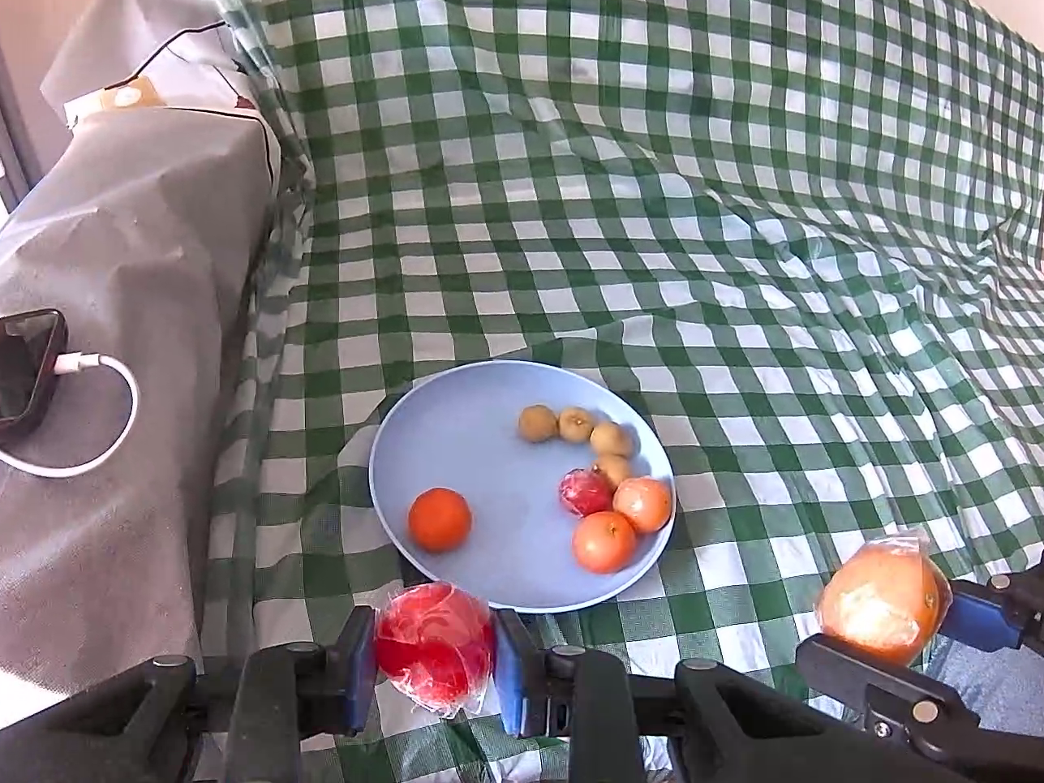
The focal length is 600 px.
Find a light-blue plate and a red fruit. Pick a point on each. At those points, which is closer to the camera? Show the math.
Light-blue plate: at (453, 430), depth ≈ 40.1 cm
Red fruit: at (583, 492), depth ≈ 35.3 cm
Comparison: 35.3 < 40.1
Answer: red fruit
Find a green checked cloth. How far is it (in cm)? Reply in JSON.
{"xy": [749, 185], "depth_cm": 59.8}
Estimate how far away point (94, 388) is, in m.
0.24
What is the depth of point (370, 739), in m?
0.29
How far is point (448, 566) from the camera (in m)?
0.34
